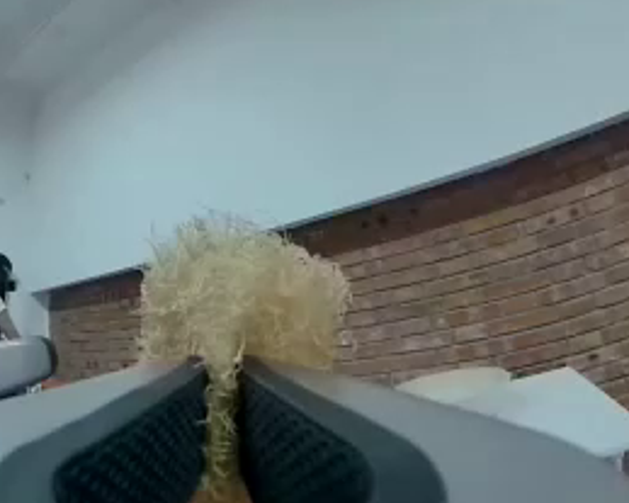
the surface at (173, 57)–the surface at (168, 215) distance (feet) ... 3.2
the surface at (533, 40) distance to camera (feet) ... 3.9
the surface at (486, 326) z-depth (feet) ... 4.3
